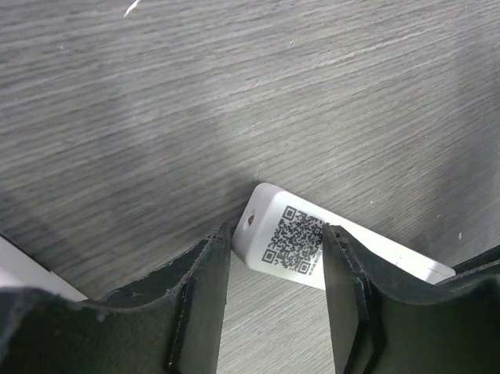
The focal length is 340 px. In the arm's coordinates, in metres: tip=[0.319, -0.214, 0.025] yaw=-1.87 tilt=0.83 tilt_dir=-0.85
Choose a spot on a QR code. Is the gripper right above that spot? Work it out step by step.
QR code: pixel (292, 252)
Spot straight below the gripper: (281, 230)
Gap right in the picture ≈ 0.003 m
Gap up in the picture ≈ -0.010 m
Picture right, in the arm's axes = (cos(yaw), sin(yaw)) = (cos(-1.87), sin(-1.87)) = (-0.295, -0.956)
Picture up, in the arm's axes = (-sin(yaw), cos(yaw)) = (0.956, -0.295)
Move = gap right × picture right + gap up × picture up = 0.003 × (-0.295, -0.956) + (-0.010) × (0.956, -0.295) = (-0.010, 0.000) m
New position = tip + move = (0.319, -0.214) + (-0.010, 0.000) = (0.309, -0.214) m
Length of the move = √((-0.010)² + 0.000²) = 0.010 m
Lined up (within 0.02 m)? 0.010 < 0.02, so yes
